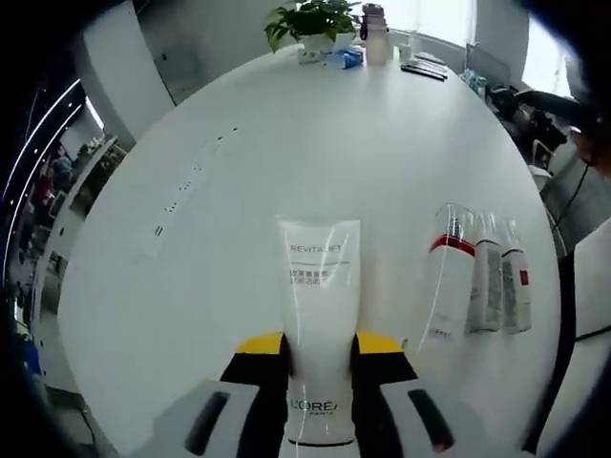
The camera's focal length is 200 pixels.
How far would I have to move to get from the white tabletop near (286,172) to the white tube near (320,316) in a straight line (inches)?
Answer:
It comes to 7.3 inches.
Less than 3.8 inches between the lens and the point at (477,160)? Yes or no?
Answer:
no
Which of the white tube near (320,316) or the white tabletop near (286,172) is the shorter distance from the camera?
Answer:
The white tube, it seems.
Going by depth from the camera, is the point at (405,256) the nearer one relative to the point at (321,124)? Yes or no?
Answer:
yes
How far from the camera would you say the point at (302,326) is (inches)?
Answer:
4.1 inches, roughly.
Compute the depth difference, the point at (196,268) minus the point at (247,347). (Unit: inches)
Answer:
Roughly 4.1 inches farther from the camera.
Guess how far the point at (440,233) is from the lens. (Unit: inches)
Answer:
I'd estimate 5.8 inches.
